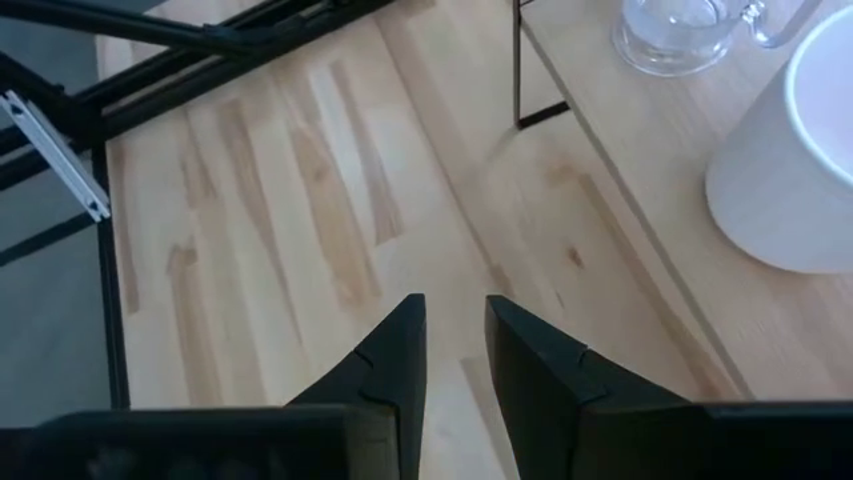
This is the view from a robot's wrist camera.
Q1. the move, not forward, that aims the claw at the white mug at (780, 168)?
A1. Shift 12.0 centimetres to the right and 2.4 centimetres up.

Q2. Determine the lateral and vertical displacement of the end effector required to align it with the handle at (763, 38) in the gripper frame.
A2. The offset is 18.6 centimetres to the right and 7.8 centimetres up.

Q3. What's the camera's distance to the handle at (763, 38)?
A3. It's 25.1 centimetres away.

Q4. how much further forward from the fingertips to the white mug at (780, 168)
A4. Around 6.2 centimetres forward.

